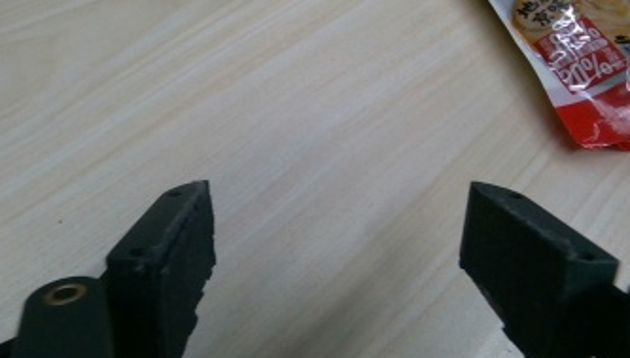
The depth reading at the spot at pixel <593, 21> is 0.177 meters.
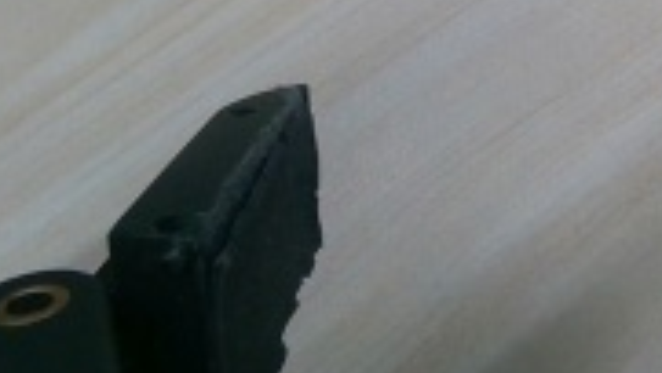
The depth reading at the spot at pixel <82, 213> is 0.147 meters.
